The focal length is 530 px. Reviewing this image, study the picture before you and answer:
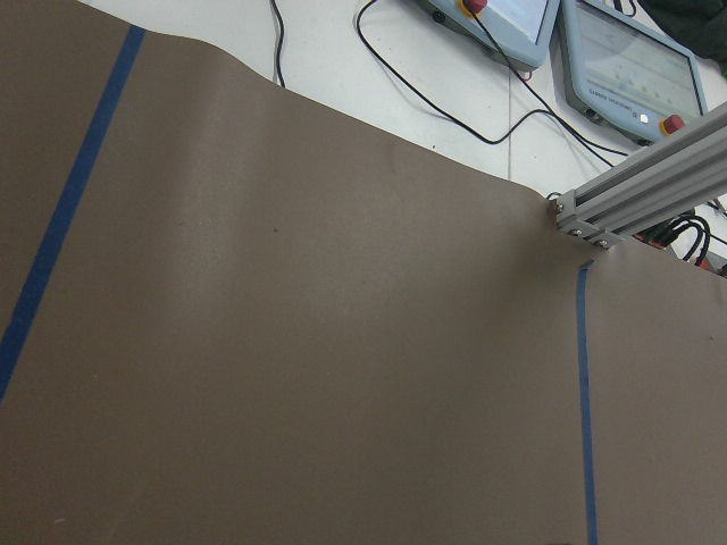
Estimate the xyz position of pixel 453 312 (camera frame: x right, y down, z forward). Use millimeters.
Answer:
(67, 28, 395)

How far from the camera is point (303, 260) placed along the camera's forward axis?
1.160 ft

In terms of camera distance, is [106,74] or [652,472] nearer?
[106,74]

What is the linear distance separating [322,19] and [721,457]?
59.1 centimetres

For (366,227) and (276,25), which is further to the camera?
(276,25)

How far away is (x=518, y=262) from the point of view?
442 millimetres

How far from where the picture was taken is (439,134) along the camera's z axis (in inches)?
23.83

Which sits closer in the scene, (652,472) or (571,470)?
(571,470)

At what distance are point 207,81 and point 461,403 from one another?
28.6cm

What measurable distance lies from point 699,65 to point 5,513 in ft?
3.81

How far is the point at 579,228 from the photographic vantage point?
0.47m

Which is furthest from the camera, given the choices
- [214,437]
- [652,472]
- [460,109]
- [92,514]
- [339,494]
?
[460,109]

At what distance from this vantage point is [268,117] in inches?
14.89

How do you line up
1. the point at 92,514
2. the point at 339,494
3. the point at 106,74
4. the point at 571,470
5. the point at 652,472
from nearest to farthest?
the point at 92,514 < the point at 339,494 < the point at 106,74 < the point at 571,470 < the point at 652,472

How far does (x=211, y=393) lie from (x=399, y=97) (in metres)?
0.42

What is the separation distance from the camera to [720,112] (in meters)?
0.36

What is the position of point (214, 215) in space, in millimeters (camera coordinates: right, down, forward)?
(-95, -38, 335)

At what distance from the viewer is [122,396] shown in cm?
27.9

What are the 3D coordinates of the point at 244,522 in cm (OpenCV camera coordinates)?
(-6.4, 13.3, 28.5)

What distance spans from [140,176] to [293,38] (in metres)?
0.31

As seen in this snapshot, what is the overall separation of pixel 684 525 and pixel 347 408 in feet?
1.04

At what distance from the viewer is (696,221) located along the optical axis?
65.1 cm

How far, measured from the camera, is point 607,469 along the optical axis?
412 mm
